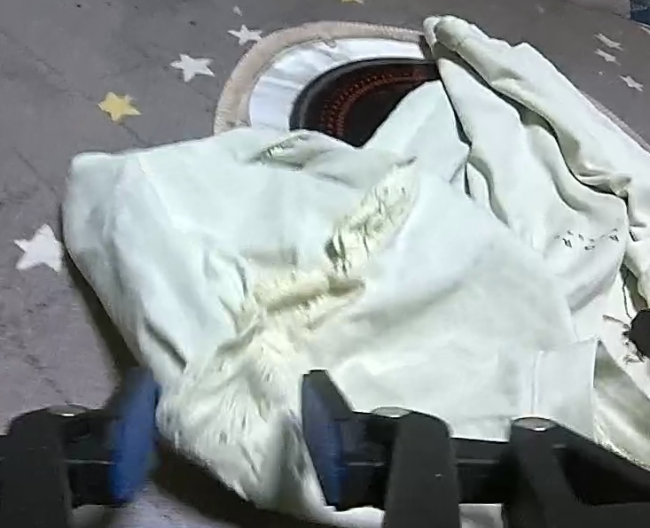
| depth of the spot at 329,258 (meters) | 0.198 |
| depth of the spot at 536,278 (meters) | 0.210 |
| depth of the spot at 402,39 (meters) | 0.454 |
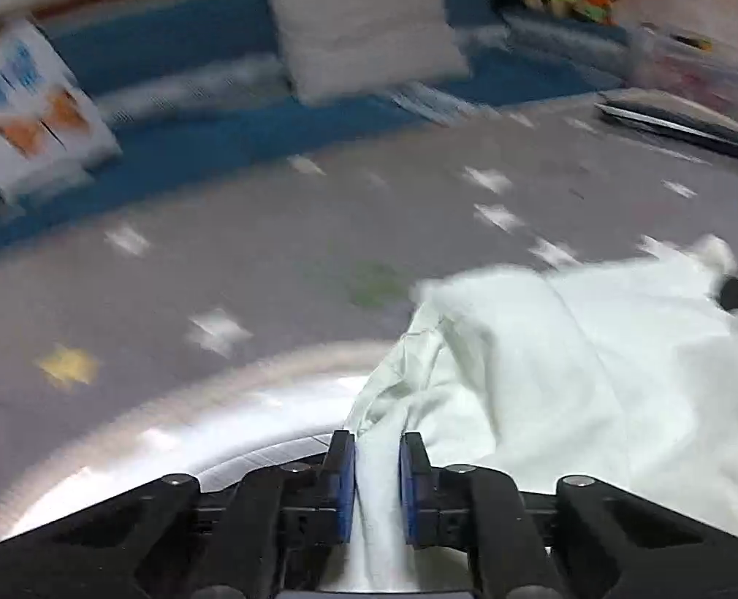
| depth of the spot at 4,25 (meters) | 1.435 |
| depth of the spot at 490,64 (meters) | 1.787 |
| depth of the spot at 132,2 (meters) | 1.479 |
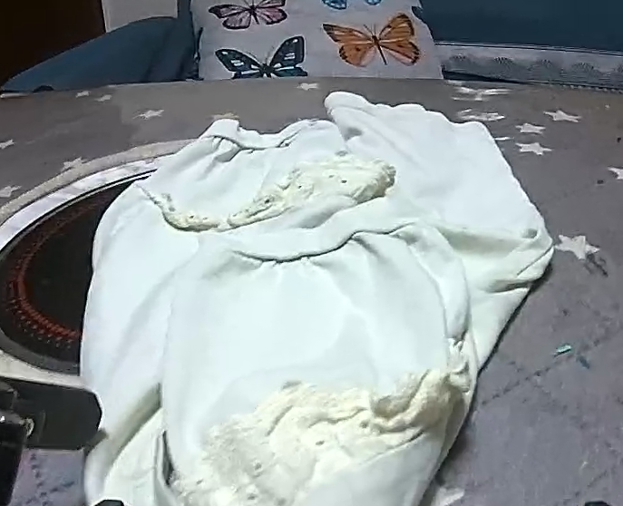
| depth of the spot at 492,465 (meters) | 0.204 |
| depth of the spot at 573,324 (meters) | 0.268 |
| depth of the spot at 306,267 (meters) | 0.279 |
